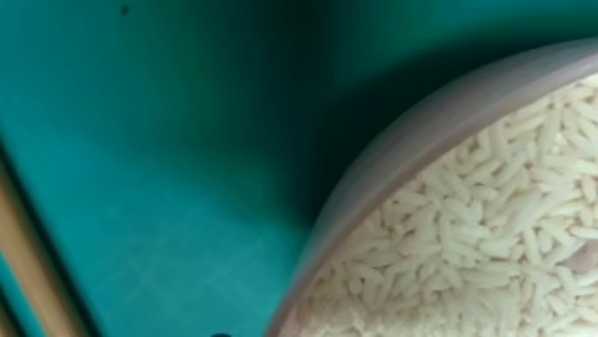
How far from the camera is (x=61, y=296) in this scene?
0.406ft

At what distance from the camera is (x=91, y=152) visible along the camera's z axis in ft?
0.375

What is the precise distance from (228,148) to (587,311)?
0.070 m

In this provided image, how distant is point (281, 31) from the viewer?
0.348 feet

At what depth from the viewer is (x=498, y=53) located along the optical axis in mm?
109

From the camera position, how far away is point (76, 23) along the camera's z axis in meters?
0.105

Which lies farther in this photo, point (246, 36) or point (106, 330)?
point (106, 330)

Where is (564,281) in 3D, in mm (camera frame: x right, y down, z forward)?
(45, 19, 110)

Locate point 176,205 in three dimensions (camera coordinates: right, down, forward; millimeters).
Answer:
(-24, 7, 119)

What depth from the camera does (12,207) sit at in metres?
0.116

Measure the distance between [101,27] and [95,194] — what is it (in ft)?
0.107

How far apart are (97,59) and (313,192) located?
47mm

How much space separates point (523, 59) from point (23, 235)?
0.320ft

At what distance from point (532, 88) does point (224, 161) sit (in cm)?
5.4

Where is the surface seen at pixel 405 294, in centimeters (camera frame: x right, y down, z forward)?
(1.8, 2.2, 10.8)

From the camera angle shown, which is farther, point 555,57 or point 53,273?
point 53,273

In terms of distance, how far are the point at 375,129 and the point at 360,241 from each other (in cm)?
2.2

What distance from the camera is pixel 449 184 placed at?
0.101 metres

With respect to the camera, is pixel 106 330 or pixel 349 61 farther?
pixel 106 330

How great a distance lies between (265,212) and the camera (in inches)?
4.69

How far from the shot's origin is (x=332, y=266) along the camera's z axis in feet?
0.343
